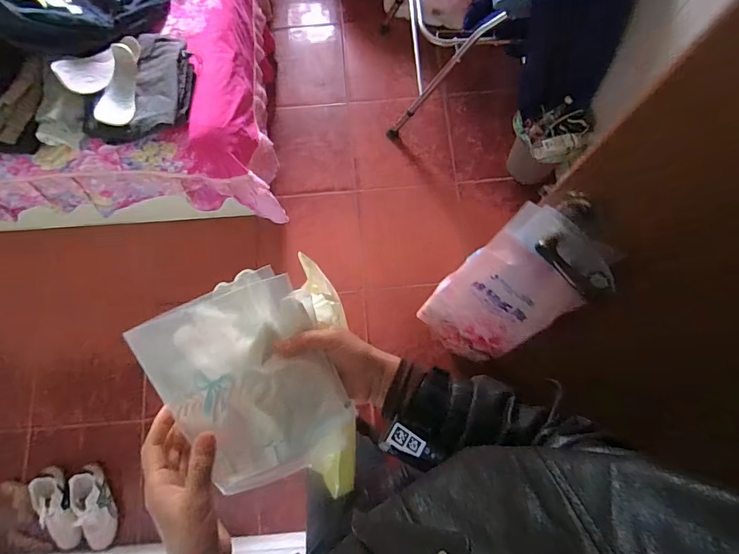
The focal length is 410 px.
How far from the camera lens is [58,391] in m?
1.45

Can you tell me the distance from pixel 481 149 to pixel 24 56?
1.41 metres

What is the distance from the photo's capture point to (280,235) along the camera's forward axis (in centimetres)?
153.7

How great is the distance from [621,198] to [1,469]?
1949 millimetres

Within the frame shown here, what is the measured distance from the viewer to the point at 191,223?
1569 mm

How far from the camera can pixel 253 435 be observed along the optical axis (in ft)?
1.44

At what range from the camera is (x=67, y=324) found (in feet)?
4.92

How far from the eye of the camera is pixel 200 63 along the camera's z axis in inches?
44.13

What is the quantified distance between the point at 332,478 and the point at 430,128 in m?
1.42

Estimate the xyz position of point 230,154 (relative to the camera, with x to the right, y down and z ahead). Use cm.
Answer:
(-38.0, -33.4, 113.4)

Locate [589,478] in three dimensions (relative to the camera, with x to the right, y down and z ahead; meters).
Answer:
(0.131, 0.121, 0.247)

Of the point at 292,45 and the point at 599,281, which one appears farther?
the point at 292,45

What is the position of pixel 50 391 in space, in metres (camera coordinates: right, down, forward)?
(-1.112, 0.400, 1.443)

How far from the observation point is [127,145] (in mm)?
1078

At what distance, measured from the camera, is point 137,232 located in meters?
1.56

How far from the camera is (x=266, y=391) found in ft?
1.42

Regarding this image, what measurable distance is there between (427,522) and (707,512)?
0.17 m

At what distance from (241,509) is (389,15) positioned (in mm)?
1897

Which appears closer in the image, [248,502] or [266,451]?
[266,451]

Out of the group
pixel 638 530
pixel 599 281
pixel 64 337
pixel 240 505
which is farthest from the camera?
pixel 64 337

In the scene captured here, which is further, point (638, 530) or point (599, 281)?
point (599, 281)

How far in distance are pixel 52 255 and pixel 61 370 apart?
0.41 m

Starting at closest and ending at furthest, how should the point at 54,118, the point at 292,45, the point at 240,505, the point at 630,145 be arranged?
1. the point at 630,145
2. the point at 54,118
3. the point at 240,505
4. the point at 292,45
